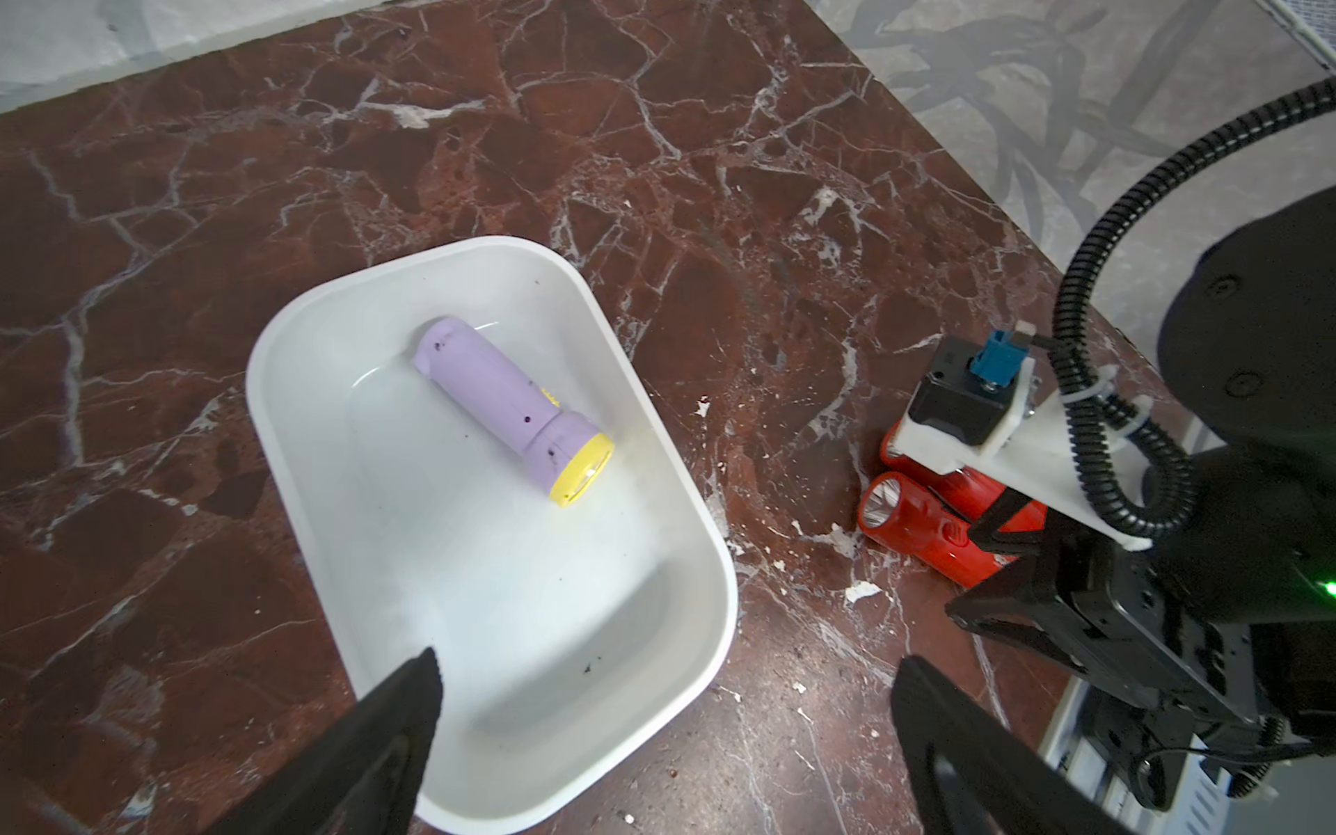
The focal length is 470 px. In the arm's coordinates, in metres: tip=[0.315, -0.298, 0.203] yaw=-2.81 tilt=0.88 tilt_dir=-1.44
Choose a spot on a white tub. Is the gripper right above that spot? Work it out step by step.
White tub: at (573, 610)
Going straight down, the gripper lands at: (586, 638)
Gap right in the picture ≈ -0.009 m
Gap up in the picture ≈ 0.014 m
Picture right, in the arm's axes = (cos(yaw), sin(yaw)) = (cos(-2.81), sin(-2.81)) = (-0.946, -0.326)
Picture up, in the arm's axes = (-sin(yaw), cos(yaw)) = (0.326, -0.946)
Move = gap right × picture right + gap up × picture up = -0.009 × (-0.946, -0.326) + 0.014 × (0.326, -0.946) = (0.013, -0.010) m
Goal = tip + move = (0.315, -0.298) + (0.013, -0.010) = (0.328, -0.308) m
Distance to move = √(0.013² + (-0.010)²) = 0.016 m
Lined up (within 0.02 m)? 0.016 < 0.02, so yes
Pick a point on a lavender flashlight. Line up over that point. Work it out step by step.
Lavender flashlight: at (563, 447)
Going straight down, the gripper lands at: (586, 638)
Gap right in the picture ≈ -0.022 m
Gap up in the picture ≈ 0.090 m
Picture right, in the arm's axes = (cos(yaw), sin(yaw)) = (cos(-2.81), sin(-2.81)) = (-0.946, -0.326)
Picture up, in the arm's axes = (-sin(yaw), cos(yaw)) = (0.326, -0.946)
Move = gap right × picture right + gap up × picture up = -0.022 × (-0.946, -0.326) + 0.090 × (0.326, -0.946) = (0.050, -0.078) m
Goal = tip + move = (0.315, -0.298) + (0.050, -0.078) = (0.365, -0.376) m
Distance to move = √(0.050² + (-0.078)²) = 0.093 m
Lined up before the move (within 0.02 m)? 0.093 ≥ 0.02, so no
